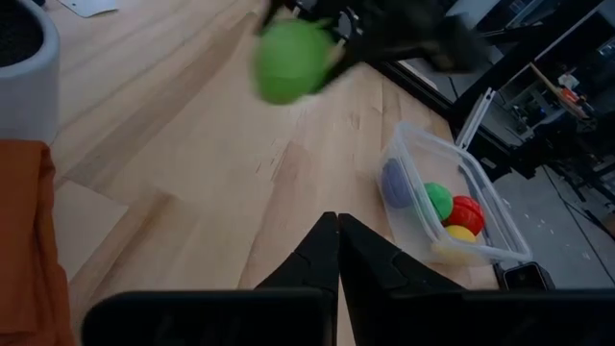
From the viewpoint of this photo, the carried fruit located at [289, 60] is seven inches away.
